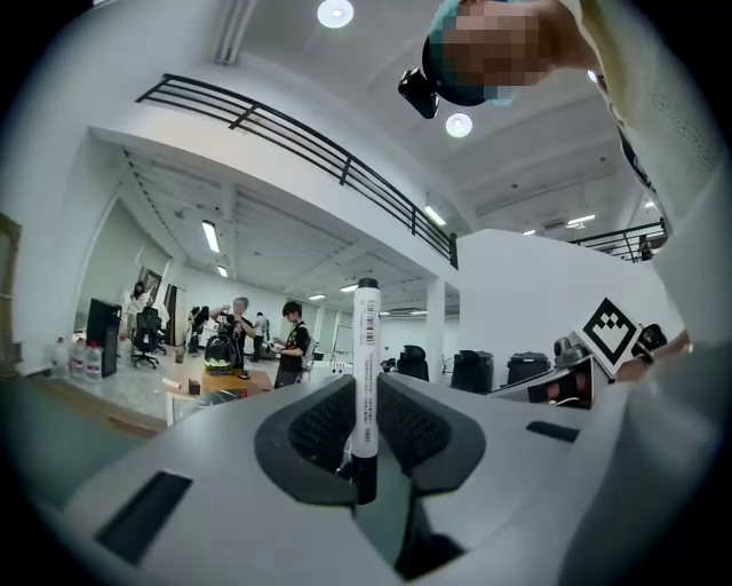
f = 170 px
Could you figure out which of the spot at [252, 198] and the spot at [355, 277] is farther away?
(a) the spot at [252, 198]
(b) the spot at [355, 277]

b

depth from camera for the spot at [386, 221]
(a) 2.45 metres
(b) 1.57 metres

a

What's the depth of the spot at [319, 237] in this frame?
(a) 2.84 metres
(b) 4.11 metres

a

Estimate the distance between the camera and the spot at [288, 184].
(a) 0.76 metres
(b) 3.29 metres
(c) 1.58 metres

c

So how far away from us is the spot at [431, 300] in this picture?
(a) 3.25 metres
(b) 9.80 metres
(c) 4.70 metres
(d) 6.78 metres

a

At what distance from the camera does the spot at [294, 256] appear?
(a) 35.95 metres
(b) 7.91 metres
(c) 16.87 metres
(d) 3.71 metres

d

